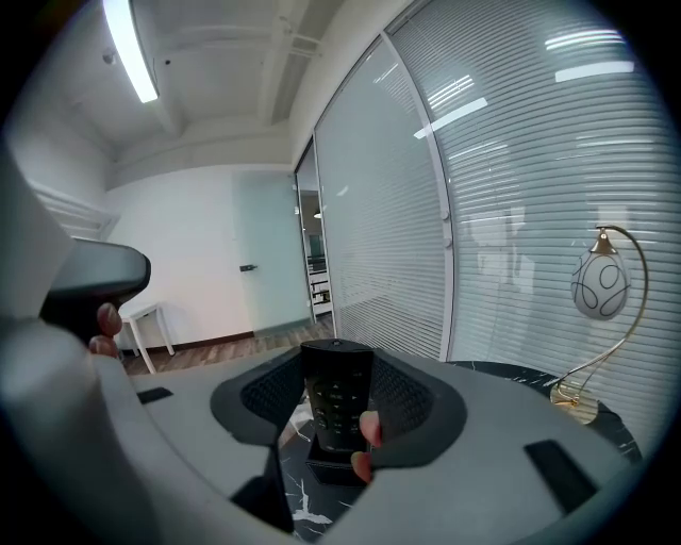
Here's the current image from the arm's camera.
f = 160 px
Range to pixel (389, 168) in mm? Reply in plain English.
Answer: I'd estimate 675 millimetres.
Range to pixel (385, 192) in mm? Reply in plain English.
Answer: I'd estimate 732 millimetres.
Range to pixel (302, 141) in mm? Reply in plain English.
Answer: I'd estimate 1559 millimetres.
Range to pixel (421, 250) in mm? Reply in plain English.
Answer: I'd estimate 625 millimetres.
